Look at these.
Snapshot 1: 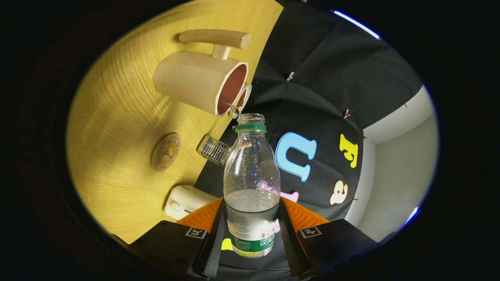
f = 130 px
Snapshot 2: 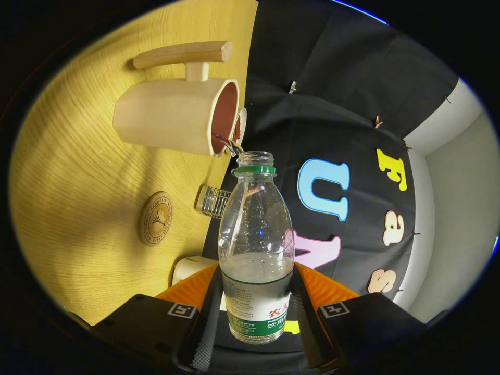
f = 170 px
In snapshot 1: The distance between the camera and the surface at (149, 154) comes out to 16 cm.
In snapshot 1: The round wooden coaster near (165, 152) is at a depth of 21 cm.
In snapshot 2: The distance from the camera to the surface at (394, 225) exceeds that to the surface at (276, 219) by 63 cm.
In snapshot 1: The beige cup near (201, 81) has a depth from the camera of 11 cm.
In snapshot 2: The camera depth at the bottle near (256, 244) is 11 cm.
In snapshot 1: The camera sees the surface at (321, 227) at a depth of 6 cm.
